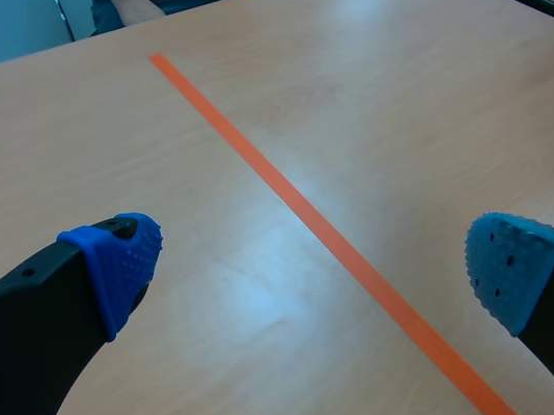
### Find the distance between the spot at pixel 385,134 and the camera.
Around 46.6 cm.

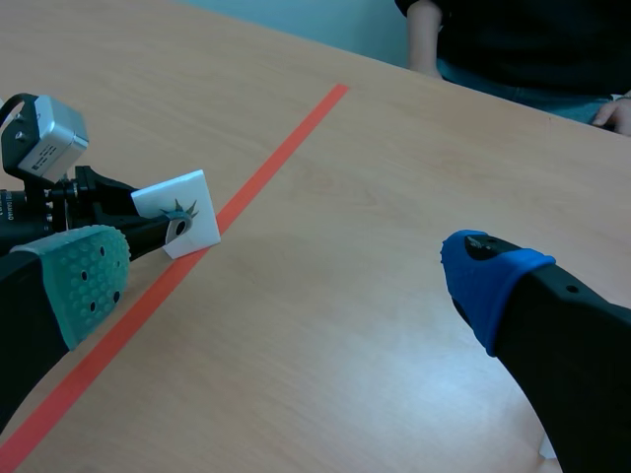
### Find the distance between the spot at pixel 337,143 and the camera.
Around 48.2 cm.

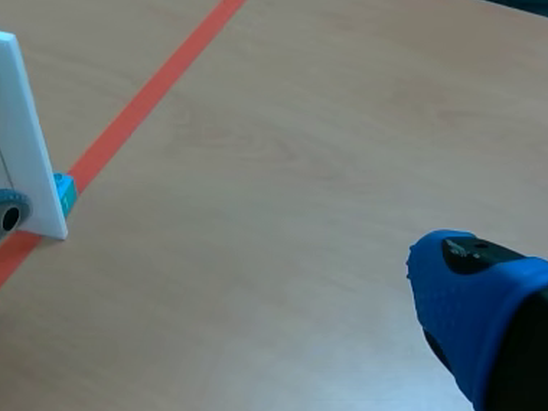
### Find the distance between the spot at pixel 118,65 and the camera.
Around 47.0 cm.

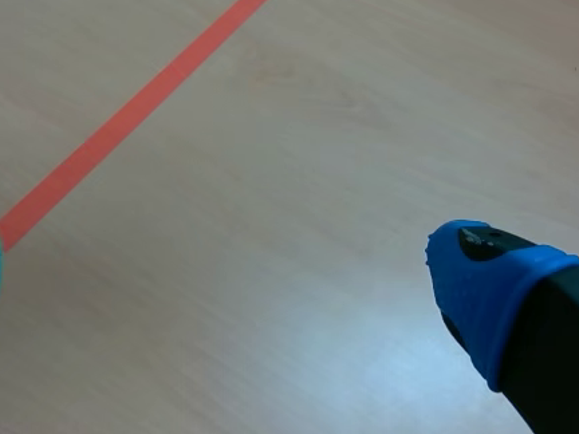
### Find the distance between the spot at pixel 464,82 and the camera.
Around 44.9 cm.

